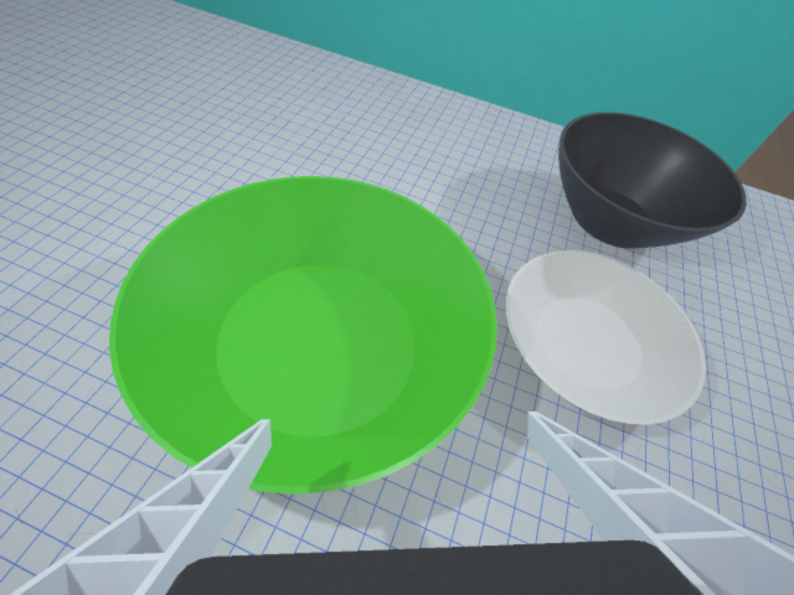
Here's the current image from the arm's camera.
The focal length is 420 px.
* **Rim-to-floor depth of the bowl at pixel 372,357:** 5.1 centimetres
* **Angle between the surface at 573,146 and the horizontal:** 61°
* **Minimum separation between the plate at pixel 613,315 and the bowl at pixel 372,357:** 3.8 centimetres
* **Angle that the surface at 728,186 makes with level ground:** 72°
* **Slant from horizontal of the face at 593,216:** 59°
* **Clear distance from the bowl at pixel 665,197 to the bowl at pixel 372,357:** 12.3 centimetres
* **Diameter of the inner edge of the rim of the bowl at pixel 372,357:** 20.4 centimetres
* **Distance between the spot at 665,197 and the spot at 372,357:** 33.1 centimetres
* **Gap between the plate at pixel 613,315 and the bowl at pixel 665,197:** 2.2 centimetres
